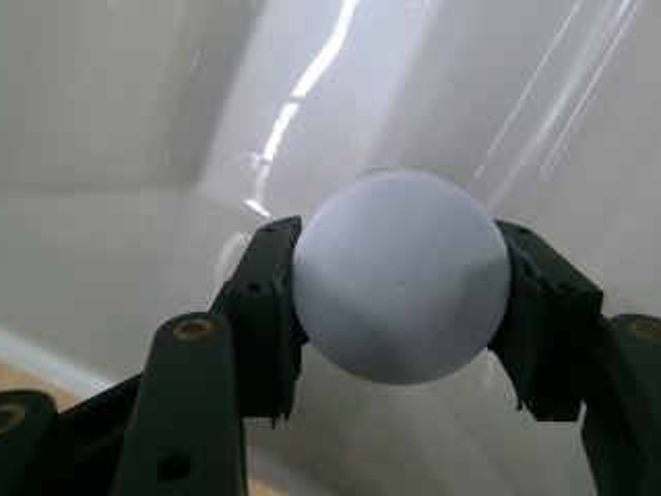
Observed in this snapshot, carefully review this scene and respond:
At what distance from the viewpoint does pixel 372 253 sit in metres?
0.086

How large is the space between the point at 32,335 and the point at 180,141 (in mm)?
127

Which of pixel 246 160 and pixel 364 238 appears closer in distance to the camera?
pixel 364 238

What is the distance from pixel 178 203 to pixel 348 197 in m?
0.120

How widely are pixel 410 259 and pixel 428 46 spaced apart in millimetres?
125

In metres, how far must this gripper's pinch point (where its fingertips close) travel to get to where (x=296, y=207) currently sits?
0.093

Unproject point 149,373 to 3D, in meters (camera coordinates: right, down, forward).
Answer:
(-0.025, 0.017, 0.062)

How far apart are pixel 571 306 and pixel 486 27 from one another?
0.140m

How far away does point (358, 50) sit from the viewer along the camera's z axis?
180 mm

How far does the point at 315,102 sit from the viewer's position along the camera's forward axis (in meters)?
0.186

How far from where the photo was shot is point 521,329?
8.2cm

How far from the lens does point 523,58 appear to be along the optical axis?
0.173 m

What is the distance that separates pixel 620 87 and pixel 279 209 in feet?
0.480

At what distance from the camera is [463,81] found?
177 mm

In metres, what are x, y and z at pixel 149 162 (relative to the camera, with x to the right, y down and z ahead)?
(-0.075, -0.036, 0.188)

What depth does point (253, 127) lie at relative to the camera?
0.629ft

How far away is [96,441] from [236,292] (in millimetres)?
29

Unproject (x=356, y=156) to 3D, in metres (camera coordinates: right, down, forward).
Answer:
(0.011, -0.039, 0.189)

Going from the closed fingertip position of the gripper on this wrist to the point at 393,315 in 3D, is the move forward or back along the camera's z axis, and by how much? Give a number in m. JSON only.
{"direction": "back", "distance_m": 0.025}

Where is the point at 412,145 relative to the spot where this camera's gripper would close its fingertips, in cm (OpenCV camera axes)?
(2.0, -4.9, 7.3)

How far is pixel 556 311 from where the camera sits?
7.2cm

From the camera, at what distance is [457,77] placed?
177mm

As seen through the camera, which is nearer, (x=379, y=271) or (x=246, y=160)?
(x=379, y=271)

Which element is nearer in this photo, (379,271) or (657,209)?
(379,271)

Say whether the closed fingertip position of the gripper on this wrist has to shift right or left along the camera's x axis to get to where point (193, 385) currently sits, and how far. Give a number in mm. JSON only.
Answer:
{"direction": "left", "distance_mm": 33}
